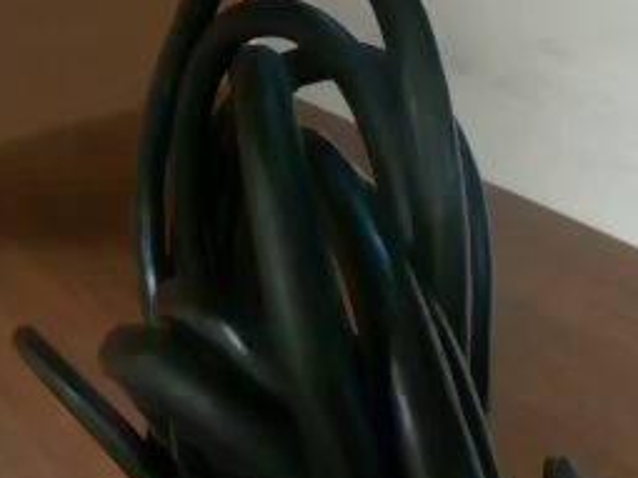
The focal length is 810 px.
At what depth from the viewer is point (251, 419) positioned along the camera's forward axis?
89 mm

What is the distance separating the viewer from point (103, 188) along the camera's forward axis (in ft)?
3.008

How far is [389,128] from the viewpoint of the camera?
0.316ft

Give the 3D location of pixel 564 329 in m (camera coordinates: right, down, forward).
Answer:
(0.206, 0.076, 0.661)

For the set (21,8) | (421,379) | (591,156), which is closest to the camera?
(421,379)

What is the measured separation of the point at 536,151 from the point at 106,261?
42.9 centimetres

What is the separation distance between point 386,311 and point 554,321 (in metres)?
0.620

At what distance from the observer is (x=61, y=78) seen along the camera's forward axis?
3.353ft

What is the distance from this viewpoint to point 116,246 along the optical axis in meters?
0.810

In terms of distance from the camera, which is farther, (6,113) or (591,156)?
(6,113)

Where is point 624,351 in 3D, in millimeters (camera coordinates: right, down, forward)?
(247, 92, 629)

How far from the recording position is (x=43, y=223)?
0.855 m

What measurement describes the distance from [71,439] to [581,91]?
52.3 cm

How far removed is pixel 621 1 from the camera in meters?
0.685

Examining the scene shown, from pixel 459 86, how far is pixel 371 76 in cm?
81.5

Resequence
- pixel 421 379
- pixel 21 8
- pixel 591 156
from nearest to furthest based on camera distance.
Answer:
pixel 421 379 < pixel 591 156 < pixel 21 8

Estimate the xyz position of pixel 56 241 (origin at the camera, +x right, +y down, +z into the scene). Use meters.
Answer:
(-0.236, 0.001, 0.820)

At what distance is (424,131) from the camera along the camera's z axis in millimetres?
94

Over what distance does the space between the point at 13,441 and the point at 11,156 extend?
0.480m

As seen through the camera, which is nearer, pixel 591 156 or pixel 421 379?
pixel 421 379

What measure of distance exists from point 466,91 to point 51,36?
0.479 meters

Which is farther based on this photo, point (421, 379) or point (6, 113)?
point (6, 113)

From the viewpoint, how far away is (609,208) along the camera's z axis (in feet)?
2.538
